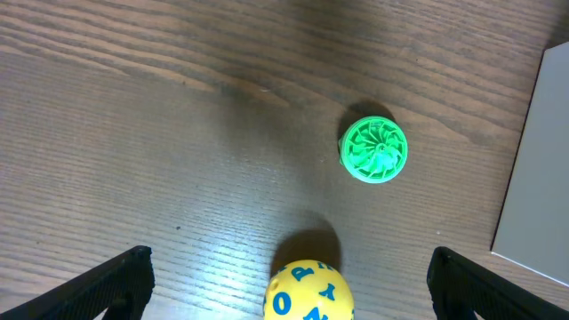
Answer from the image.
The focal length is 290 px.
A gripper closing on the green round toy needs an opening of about 2.0 in.
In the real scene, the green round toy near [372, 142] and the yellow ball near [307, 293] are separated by 4.6 in, point to point.
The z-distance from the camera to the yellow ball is 7.4 in.
